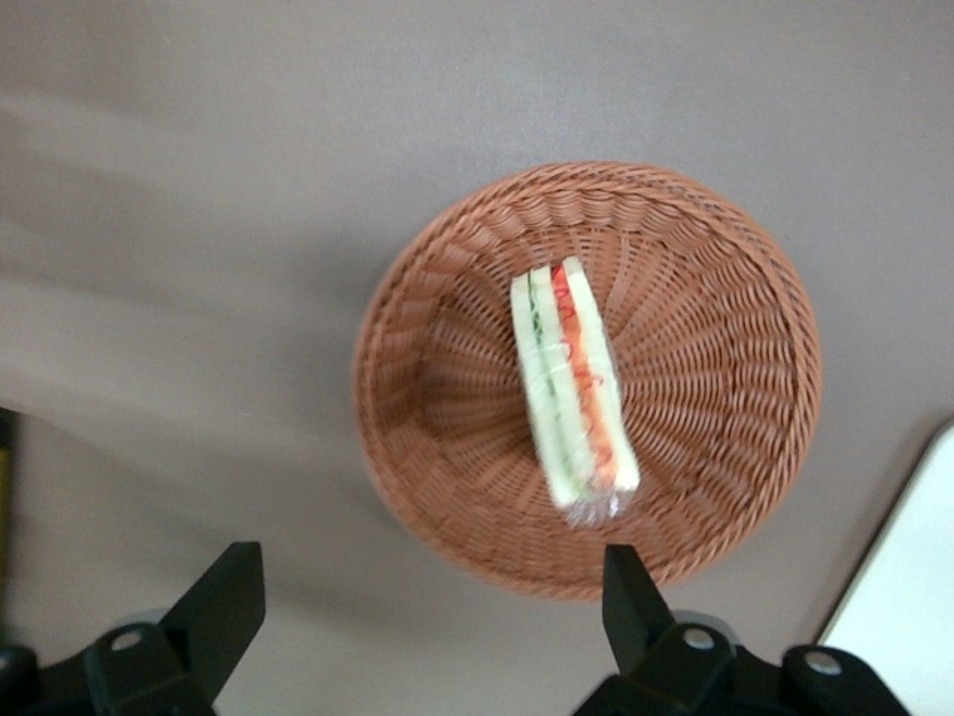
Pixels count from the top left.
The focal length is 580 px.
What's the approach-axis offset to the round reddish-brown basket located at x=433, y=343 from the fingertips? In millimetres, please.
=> ~247 millimetres
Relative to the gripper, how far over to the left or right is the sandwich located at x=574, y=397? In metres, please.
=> right: 0.064 metres
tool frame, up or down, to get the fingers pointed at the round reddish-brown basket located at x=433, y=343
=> up
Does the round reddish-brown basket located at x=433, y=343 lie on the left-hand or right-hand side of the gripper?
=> left
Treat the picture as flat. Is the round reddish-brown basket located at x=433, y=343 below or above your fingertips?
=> above
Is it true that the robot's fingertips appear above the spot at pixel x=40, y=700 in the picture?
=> yes
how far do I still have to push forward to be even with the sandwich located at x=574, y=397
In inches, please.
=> ~6.2 inches
